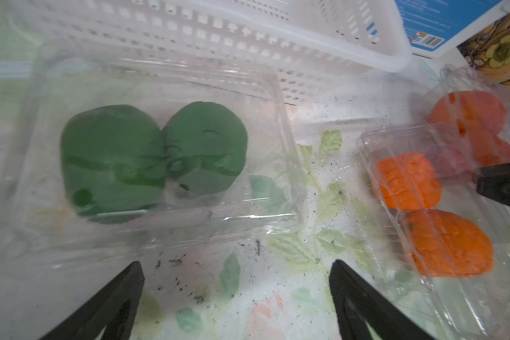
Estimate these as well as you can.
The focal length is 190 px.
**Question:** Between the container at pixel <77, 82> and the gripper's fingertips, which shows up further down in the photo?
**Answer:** The gripper's fingertips

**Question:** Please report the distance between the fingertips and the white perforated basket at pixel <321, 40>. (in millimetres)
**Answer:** Roughly 145 mm

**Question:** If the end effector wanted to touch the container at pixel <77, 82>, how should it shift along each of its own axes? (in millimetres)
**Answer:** Left 153 mm, then up 72 mm, then forward 133 mm

